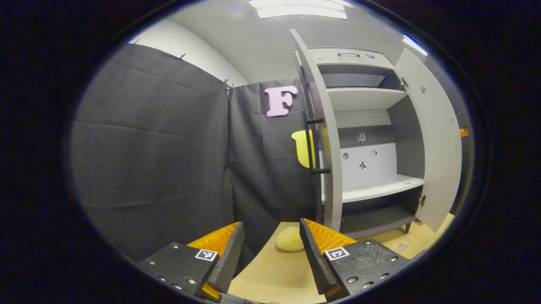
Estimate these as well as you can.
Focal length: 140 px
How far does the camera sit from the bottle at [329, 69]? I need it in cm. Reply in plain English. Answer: There isn't a bottle in this view.
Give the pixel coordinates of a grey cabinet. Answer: [363, 99]
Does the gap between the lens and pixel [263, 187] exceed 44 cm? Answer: Yes
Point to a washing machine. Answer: There isn't a washing machine in this view.
